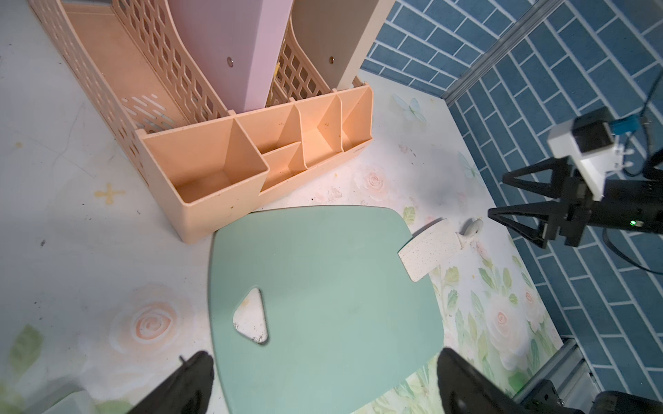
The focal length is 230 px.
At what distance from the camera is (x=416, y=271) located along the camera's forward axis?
15.90 inches

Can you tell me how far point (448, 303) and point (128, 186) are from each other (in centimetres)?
49.6

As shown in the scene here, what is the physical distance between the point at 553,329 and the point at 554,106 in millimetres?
516

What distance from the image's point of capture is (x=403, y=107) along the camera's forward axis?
2.000 feet

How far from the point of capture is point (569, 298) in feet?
1.869

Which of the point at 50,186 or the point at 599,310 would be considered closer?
the point at 50,186

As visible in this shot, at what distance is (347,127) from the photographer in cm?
42.7

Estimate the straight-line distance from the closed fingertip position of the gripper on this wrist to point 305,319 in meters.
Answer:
0.204

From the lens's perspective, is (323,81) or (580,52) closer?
(323,81)

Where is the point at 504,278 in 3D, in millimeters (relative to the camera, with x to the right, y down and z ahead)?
(415, 128, 537)

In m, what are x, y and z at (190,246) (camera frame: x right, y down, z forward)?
(-0.150, 0.028, 0.257)

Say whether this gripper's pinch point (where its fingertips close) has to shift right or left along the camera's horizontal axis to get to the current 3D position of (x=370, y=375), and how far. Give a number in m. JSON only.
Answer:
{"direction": "right", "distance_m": 0.058}

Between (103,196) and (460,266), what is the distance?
22.28 inches

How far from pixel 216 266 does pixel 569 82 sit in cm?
84.6

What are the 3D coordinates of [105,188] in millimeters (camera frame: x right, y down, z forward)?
(-227, -30, 239)

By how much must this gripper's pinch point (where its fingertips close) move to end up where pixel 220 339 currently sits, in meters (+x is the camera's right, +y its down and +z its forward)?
(-0.108, 0.065, 0.142)

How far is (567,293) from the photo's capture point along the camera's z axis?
57.4 centimetres

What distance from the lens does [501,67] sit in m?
0.662

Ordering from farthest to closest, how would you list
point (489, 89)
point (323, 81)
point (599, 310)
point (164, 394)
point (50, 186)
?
point (489, 89)
point (599, 310)
point (323, 81)
point (50, 186)
point (164, 394)

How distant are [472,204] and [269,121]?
0.546 m

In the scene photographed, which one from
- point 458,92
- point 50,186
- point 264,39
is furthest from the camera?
point 458,92

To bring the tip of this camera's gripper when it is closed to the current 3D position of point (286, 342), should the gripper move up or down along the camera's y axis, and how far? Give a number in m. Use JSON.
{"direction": "down", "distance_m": 0.082}

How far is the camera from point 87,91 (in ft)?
0.834

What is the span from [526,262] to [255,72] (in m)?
0.780

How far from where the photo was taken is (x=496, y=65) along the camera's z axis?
2.204 ft

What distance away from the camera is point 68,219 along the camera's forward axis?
0.217 meters

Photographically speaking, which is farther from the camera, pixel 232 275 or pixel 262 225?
pixel 262 225
